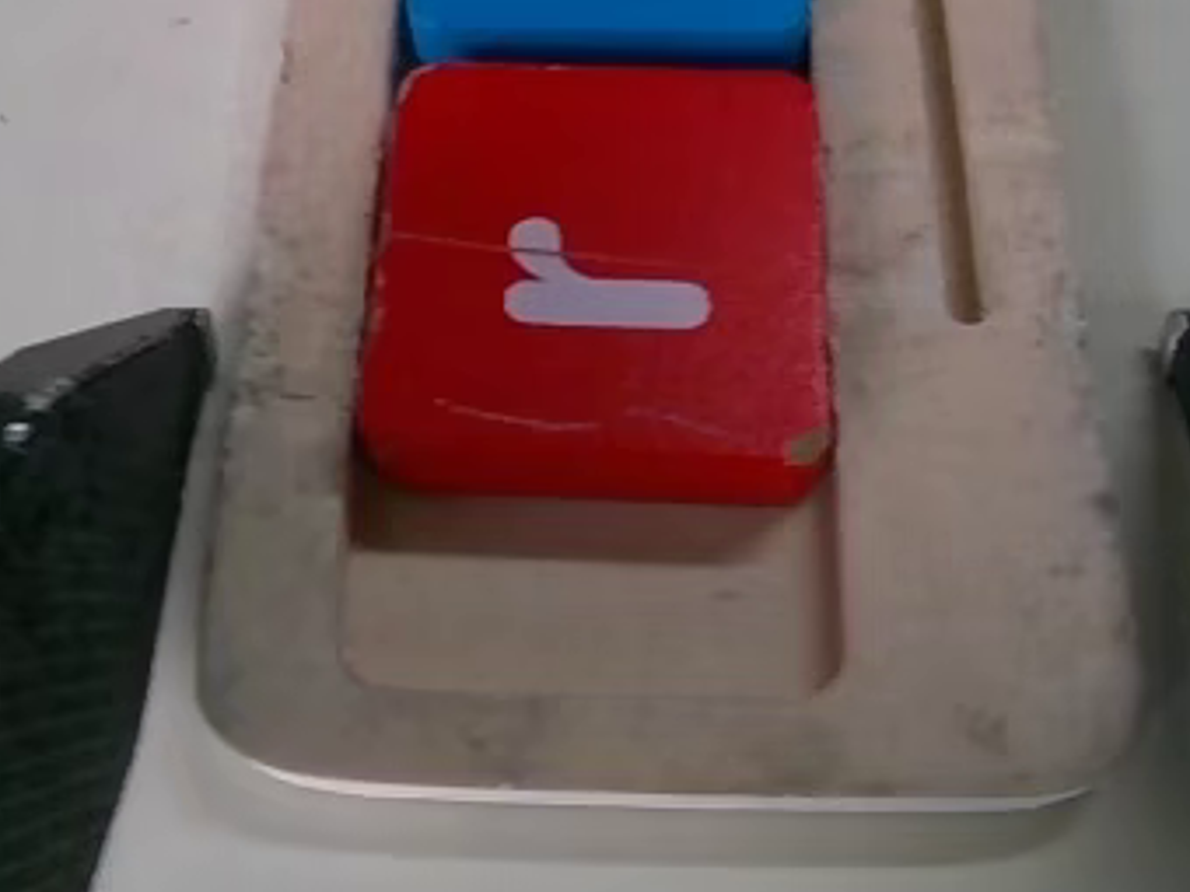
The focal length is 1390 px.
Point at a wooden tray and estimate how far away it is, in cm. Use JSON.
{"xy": [904, 638], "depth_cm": 8.6}
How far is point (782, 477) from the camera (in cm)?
8.8
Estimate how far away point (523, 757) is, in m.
0.084
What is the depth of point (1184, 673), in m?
0.092
